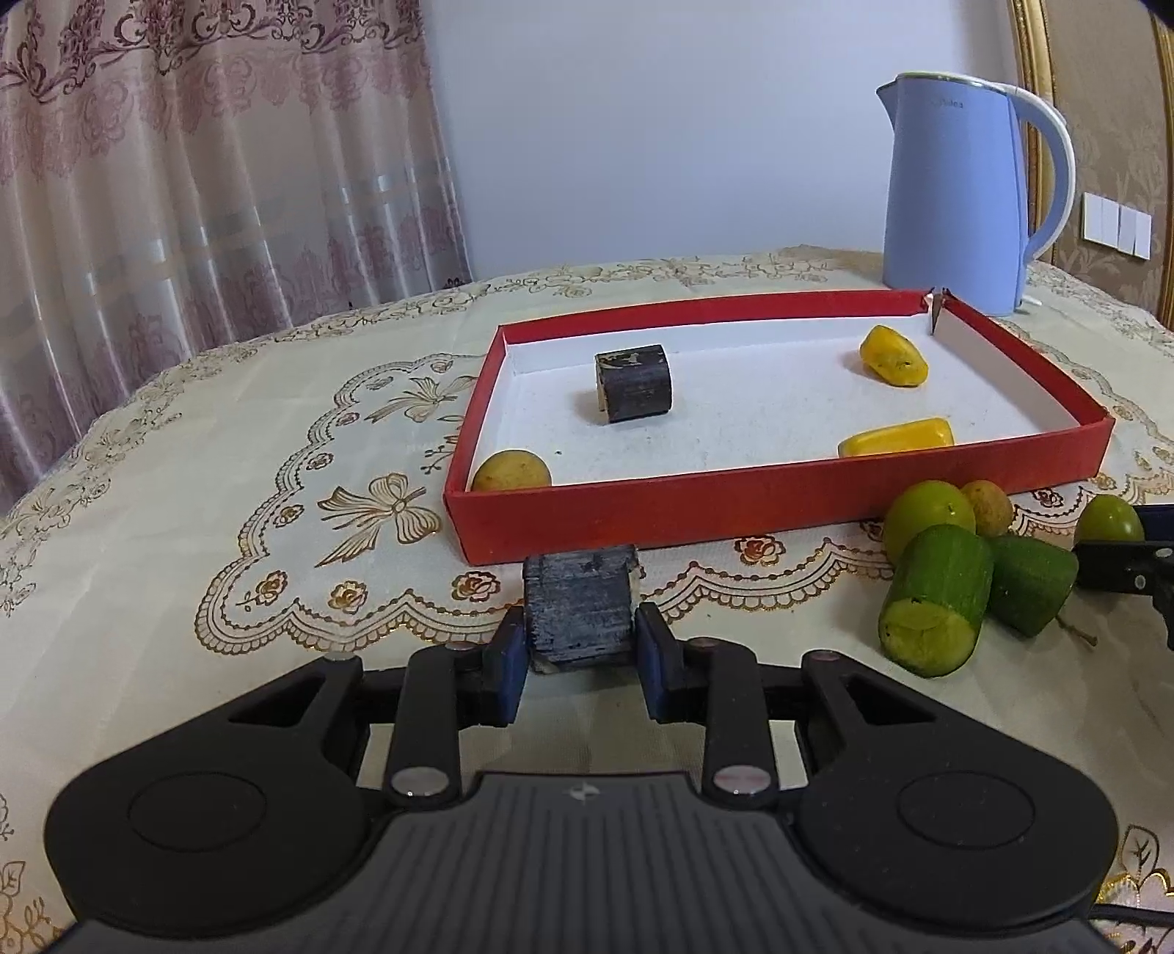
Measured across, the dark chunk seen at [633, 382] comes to 36 mm.
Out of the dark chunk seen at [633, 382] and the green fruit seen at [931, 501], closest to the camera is the green fruit.
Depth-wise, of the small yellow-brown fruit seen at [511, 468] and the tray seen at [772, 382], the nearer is the small yellow-brown fruit.
